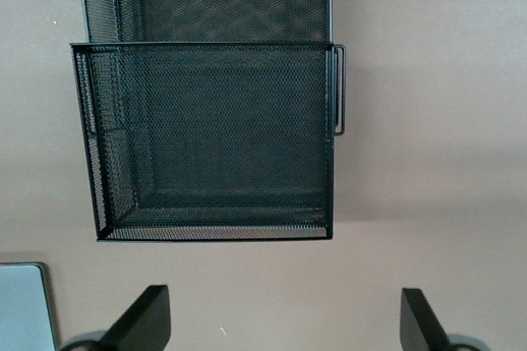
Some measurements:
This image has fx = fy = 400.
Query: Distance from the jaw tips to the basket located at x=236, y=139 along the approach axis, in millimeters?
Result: 373 millimeters.
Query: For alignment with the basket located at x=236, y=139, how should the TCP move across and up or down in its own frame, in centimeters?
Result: Move the gripper 9 centimeters left and 4 centimeters up.
